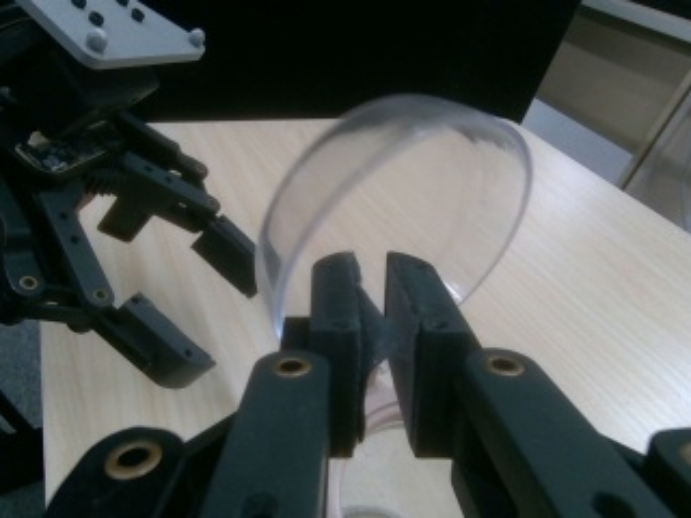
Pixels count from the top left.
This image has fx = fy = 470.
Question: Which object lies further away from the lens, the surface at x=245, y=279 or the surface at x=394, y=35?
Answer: the surface at x=394, y=35

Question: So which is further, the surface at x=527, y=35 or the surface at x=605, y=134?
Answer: the surface at x=605, y=134

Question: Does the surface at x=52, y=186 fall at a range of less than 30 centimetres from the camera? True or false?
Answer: true

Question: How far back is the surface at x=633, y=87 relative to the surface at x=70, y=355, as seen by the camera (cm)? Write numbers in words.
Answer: one hundred sixteen centimetres

